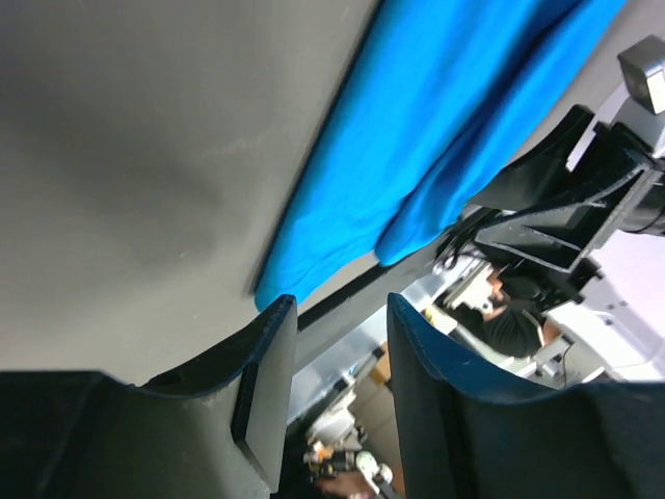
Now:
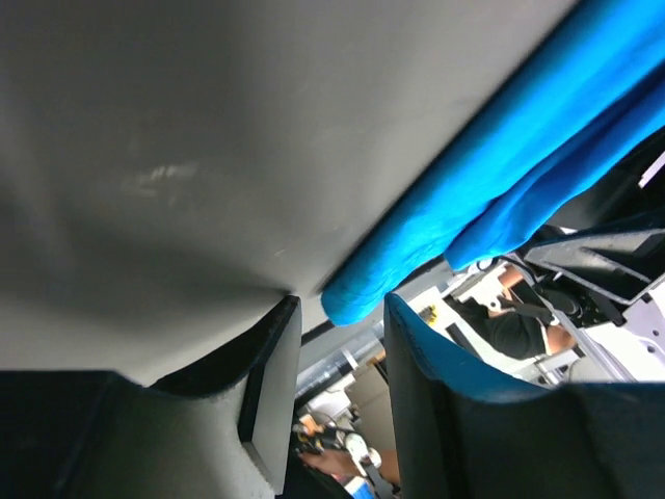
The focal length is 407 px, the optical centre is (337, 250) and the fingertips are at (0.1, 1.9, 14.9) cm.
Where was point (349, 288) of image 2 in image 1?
[269, 285]
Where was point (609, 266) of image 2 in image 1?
[548, 241]
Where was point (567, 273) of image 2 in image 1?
[513, 251]
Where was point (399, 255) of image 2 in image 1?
[309, 253]
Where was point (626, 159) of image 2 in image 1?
[548, 147]
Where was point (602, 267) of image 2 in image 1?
[542, 242]
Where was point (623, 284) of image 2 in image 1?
[561, 255]
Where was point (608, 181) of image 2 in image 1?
[537, 166]
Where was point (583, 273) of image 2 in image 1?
[526, 249]
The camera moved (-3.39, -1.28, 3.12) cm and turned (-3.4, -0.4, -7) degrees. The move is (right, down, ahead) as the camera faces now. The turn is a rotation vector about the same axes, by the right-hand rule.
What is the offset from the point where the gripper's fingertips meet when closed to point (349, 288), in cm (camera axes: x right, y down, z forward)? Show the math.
Match in image 1: (269, 285)
Lens distortion: small
Without the rotation = (269, 285) rotated by (3.4, 0.4, 7) degrees = (270, 252)
Parallax in x = 270 - 349 = -79 px
Pixels from centre = 270 - 337 = -67 px
Depth = (focal length · move right - pixels from centre · move ahead) / parallax = (407 · (-3.39) - (-67) · 3.12) / (-79) = (-1379.73 - (-209.04)) / (-79) = -1170.69 / (-79) = 14.8 cm
Right of the camera = (x - centre x) · depth / focal length = (349 - 337) · 14.8 / 407 = 0.4 cm
Down from the camera = (y - centre y) · depth / focal length = (288 - 250) · 14.8 / 407 = 1.4 cm
From the fingertips = (right, down, depth) - fingertips = (0.4, 1.4, 14.8) - (0.1, 1.9, 14.9) = (0.3, -0.5, -0.1) cm
Is that point where the fingertips would close? yes
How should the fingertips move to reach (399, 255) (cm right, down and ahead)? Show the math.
Match in image 1: (309, 253)
Lens distortion: small
Without the rotation = (309, 253) rotated by (3.4, 0.4, 7) degrees = (313, 226)
Parallax in x = 313 - 399 = -86 px
Pixels from centre = 313 - 337 = -24 px
Depth = (focal length · move right - pixels from centre · move ahead) / parallax = (407 · (-3.39) - (-24) · 3.12) / (-86) = (-1379.73 - (-74.88)) / (-86) = -1304.85 / (-86) = 15.2 cm
Right of the camera = (x - centre x) · depth / focal length = (399 - 337) · 15.2 / 407 = 2.3 cm
Down from the camera = (y - centre y) · depth / focal length = (255 - 250) · 15.2 / 407 = 0.2 cm
From the fingertips = (right, down, depth) - fingertips = (2.3, 0.2, 15.2) - (0.1, 1.9, 14.9) = (2.2, -1.7, 0.3) cm
Is that point where the fingertips would close? no
